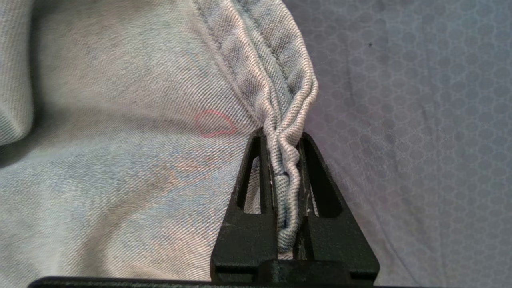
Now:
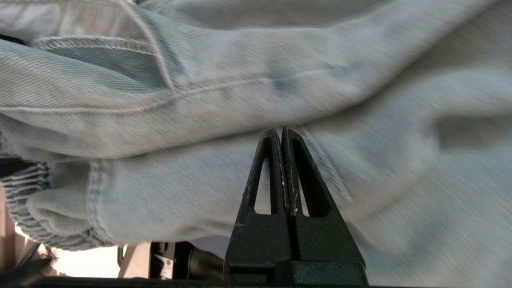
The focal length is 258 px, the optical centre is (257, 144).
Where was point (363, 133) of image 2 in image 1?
out of view
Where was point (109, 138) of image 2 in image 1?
out of view
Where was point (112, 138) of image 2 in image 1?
out of view
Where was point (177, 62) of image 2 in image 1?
out of view
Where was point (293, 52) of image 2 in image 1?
out of view
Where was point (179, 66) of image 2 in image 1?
out of view
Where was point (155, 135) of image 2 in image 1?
out of view
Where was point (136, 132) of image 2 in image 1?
out of view
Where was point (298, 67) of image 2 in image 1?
out of view
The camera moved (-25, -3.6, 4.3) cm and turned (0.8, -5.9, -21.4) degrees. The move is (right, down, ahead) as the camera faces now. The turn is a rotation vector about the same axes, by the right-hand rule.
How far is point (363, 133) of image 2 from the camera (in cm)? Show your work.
Same point in image 1: out of view, so can't triangulate
Estimated depth ≈ 16.0 cm
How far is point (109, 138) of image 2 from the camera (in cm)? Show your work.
Same point in image 1: out of view, so can't triangulate
Estimated depth ≈ 15.7 cm
